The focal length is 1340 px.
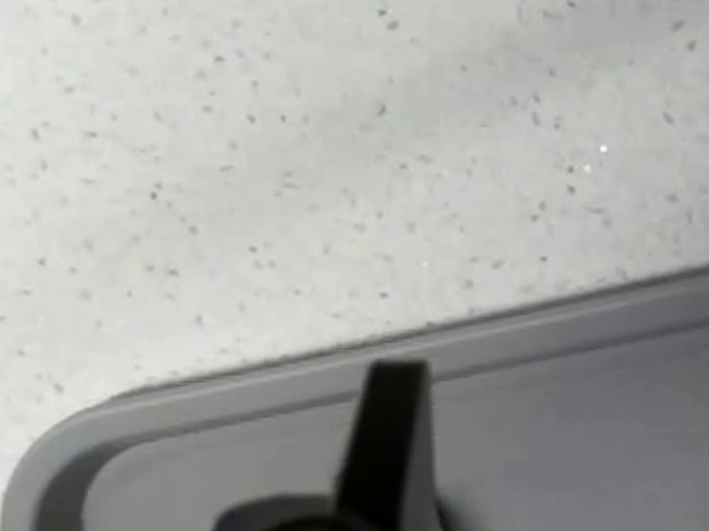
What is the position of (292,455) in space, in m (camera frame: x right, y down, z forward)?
(-0.018, 0.057, 0.413)

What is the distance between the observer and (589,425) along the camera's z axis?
38.4 centimetres

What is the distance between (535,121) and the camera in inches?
13.98

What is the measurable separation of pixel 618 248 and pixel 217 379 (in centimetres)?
12.2

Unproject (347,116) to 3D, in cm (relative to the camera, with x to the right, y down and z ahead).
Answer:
(-0.1, -4.1, 36.7)

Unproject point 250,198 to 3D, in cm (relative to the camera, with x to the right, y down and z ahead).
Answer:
(-2.8, -1.9, 38.5)

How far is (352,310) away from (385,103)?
0.06 m

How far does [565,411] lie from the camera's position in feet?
1.26

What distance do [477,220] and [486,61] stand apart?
46mm

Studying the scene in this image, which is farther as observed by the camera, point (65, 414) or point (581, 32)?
point (65, 414)

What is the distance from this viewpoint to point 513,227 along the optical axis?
36.9 centimetres

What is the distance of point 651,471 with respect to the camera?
0.39m

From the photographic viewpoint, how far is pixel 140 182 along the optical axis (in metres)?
0.39

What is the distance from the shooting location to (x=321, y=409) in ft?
1.32

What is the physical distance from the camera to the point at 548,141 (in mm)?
356

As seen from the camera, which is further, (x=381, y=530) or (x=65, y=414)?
(x=65, y=414)

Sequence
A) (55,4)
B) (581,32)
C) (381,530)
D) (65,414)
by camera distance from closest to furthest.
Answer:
(381,530) → (581,32) → (55,4) → (65,414)

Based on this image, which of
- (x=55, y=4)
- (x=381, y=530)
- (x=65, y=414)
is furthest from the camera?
(x=65, y=414)

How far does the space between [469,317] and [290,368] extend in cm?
5.3

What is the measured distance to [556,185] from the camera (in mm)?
361

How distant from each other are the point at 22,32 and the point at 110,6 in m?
0.03

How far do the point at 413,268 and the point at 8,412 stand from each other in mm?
141
